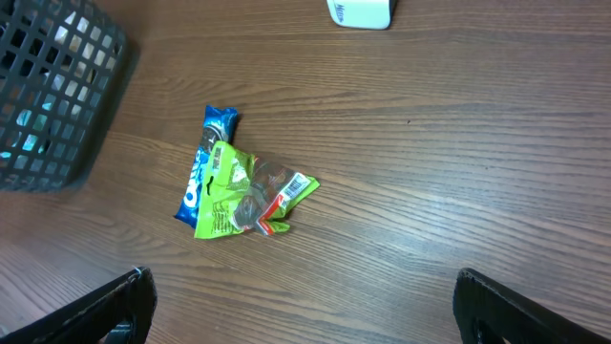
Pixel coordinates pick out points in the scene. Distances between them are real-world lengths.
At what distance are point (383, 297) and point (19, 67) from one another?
2.017ft

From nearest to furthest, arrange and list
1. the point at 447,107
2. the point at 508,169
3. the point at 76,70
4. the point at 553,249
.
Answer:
the point at 553,249
the point at 508,169
the point at 447,107
the point at 76,70

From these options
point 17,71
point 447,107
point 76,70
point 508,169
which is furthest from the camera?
point 76,70

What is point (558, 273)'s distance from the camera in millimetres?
304

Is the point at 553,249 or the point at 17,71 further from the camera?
the point at 17,71

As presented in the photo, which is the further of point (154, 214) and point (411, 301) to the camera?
point (154, 214)

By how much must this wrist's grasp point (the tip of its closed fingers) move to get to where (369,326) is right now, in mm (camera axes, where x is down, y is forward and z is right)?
(146, 264, 79)

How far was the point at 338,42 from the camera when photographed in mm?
466

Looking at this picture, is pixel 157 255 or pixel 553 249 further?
pixel 157 255

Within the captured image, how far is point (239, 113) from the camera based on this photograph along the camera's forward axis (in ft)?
1.67

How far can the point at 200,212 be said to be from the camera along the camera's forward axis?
44.7 centimetres

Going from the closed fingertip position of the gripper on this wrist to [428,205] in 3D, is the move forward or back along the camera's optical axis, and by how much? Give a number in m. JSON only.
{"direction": "forward", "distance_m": 0.270}

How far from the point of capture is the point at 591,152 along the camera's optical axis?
31.7 cm

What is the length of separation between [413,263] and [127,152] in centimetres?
54.1

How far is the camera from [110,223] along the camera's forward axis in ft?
1.86

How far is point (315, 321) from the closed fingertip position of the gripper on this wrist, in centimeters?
32.8

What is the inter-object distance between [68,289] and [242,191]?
1.391 feet

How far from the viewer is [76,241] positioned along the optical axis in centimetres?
58.9

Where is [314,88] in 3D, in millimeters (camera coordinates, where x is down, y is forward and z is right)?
(-123, 464, 18)

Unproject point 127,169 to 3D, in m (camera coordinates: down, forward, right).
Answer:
(-0.002, 0.581, -0.331)

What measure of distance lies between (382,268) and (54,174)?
1.913 feet

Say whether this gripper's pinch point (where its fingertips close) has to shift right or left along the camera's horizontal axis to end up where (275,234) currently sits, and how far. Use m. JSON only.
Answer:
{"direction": "left", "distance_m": 0.038}

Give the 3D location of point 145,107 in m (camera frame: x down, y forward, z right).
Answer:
(-0.123, 0.603, -0.307)

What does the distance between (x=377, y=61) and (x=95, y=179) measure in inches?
22.51

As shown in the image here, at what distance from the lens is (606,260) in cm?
29.3

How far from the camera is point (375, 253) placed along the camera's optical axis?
0.38 metres

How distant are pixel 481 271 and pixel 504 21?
11.95 inches
